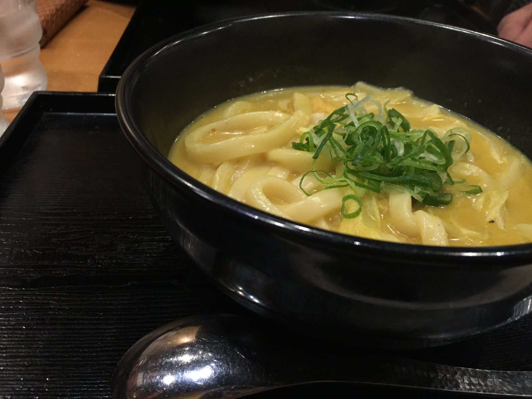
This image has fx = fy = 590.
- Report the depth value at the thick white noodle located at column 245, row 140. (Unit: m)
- 0.221 meters
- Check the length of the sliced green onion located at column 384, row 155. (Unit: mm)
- 69 millimeters
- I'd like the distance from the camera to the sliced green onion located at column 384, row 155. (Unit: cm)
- 21.1 centimeters
